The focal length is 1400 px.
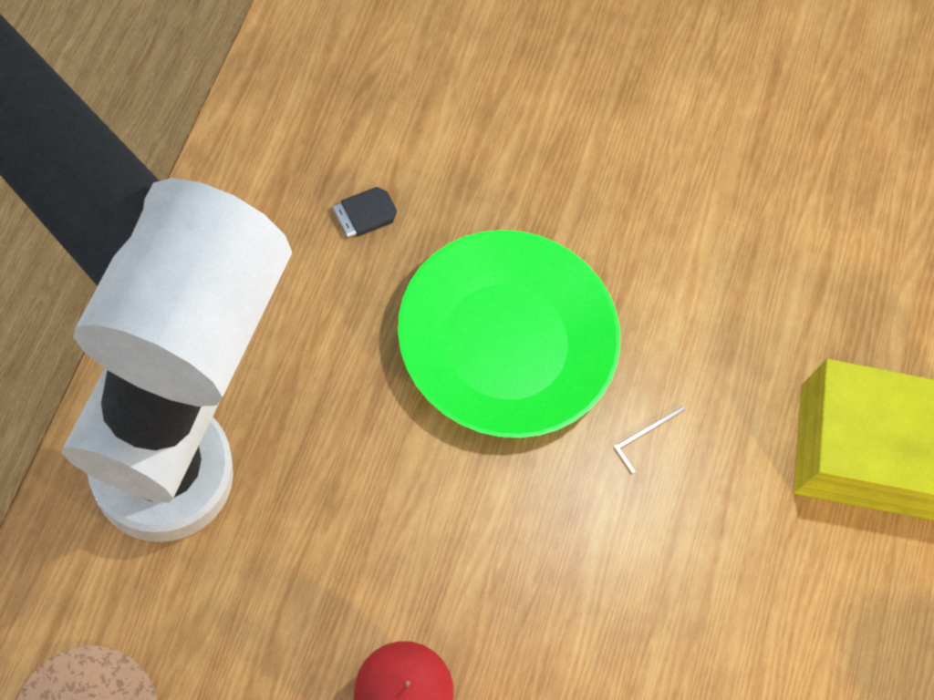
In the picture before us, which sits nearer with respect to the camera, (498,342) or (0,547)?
(0,547)

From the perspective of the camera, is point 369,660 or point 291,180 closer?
point 369,660

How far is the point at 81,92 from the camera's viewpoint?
6.934 feet

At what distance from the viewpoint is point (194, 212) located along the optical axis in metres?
0.64

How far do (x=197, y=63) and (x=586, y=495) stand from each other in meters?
1.35

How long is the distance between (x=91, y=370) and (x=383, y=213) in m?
0.25

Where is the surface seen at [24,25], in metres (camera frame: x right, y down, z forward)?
(-0.678, -0.497, 2.145)

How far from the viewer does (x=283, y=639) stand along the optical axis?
96.0cm

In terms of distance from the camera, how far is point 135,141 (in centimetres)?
209.3

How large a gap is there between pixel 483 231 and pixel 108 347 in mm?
469

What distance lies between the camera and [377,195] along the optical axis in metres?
1.08

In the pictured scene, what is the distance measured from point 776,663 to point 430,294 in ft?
1.20

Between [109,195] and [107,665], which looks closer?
[109,195]

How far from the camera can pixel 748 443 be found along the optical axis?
1.05 m

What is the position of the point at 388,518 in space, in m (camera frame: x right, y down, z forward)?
(-0.056, 0.120, 1.000)

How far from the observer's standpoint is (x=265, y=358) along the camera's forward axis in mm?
1034

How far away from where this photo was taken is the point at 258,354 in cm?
103.5

